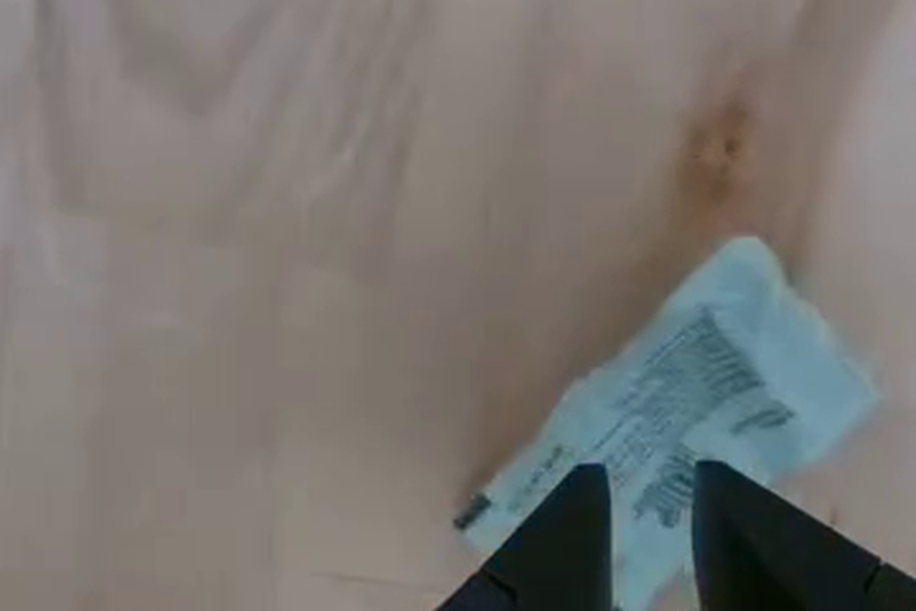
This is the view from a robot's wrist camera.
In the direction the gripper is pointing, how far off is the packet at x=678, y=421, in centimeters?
1.9 cm
